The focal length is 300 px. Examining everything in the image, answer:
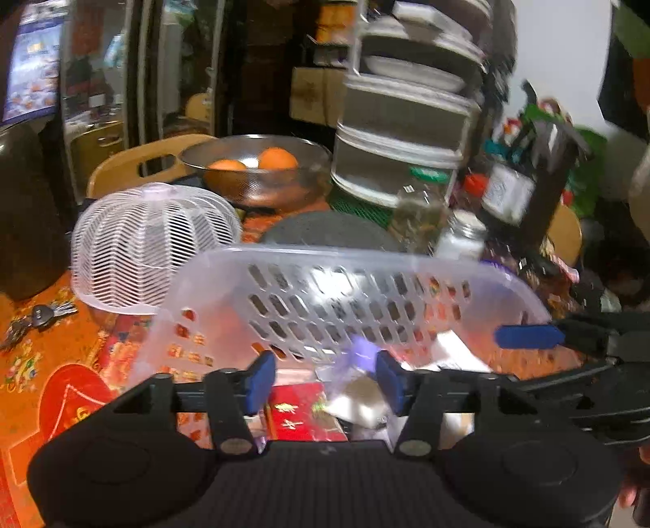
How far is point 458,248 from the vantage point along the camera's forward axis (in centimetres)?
39.2

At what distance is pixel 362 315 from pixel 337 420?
9.9cm

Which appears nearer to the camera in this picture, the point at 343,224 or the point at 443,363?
the point at 443,363

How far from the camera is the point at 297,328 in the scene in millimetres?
264

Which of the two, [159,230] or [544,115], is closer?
[159,230]

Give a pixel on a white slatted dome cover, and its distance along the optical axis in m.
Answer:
[150,247], 0.246 m

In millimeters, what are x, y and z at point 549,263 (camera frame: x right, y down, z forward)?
(313, -32, 336)

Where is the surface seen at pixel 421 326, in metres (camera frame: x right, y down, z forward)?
(0.091, 0.037, 0.273)

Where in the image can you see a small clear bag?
(358, 401)

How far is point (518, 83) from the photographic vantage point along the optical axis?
2.612 feet

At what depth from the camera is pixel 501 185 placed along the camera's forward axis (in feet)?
1.133

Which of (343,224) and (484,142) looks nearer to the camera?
(343,224)

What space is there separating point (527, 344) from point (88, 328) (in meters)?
0.452

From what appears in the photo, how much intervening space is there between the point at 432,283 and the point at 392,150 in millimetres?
290

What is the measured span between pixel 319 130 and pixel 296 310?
1.034 meters

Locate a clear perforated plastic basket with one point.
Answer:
[345, 300]

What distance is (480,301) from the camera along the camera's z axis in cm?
25.8

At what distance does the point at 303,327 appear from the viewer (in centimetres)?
26.4

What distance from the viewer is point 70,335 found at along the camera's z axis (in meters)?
0.275

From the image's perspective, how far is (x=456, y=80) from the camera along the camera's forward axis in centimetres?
37.6
